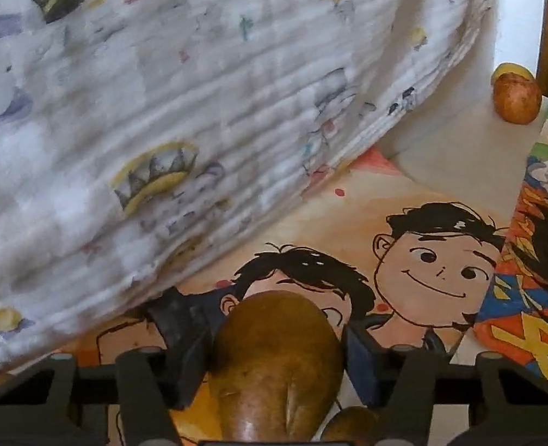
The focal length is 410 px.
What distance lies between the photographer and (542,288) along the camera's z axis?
8.13 inches

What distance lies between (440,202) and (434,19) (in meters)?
0.144

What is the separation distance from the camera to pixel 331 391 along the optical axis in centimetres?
13.0

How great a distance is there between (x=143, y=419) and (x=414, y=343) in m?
0.155

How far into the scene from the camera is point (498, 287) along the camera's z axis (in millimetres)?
208

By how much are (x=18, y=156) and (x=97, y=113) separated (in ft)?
0.096

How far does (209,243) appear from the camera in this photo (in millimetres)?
187

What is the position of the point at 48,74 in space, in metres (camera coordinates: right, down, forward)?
(-0.067, -0.045, 0.101)

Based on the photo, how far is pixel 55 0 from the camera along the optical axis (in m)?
0.092

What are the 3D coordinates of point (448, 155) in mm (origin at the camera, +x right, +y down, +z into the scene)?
(161, -63, 345)

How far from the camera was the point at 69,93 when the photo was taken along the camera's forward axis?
109mm

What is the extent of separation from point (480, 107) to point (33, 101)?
484mm

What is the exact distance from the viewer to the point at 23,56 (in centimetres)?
9.3

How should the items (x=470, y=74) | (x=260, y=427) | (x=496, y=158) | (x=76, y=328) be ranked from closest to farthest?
1. (x=260, y=427)
2. (x=76, y=328)
3. (x=496, y=158)
4. (x=470, y=74)

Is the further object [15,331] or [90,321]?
[90,321]

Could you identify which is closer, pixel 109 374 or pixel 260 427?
pixel 109 374

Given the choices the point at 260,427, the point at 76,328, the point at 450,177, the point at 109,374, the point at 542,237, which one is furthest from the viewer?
the point at 450,177

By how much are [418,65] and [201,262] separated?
215 mm

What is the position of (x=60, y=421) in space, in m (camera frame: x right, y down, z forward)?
(-0.041, 0.037, 0.063)

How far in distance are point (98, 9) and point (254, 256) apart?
0.531 feet

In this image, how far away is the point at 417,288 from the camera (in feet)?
0.719

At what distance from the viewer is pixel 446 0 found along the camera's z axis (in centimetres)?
26.5

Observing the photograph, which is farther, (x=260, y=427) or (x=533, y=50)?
(x=533, y=50)
